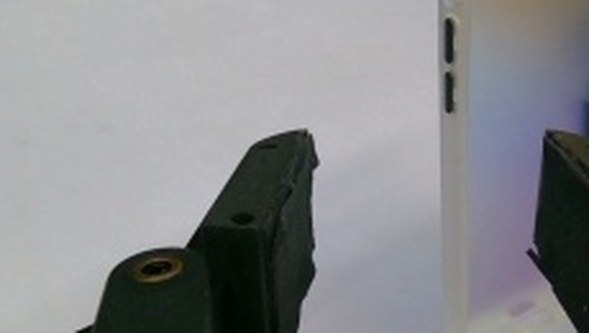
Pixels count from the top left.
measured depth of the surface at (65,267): 24.7 cm
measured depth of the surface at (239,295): 8.3 cm
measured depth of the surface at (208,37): 39.8 cm
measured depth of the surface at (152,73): 35.6 cm
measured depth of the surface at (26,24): 36.5 cm
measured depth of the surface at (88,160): 29.4 cm
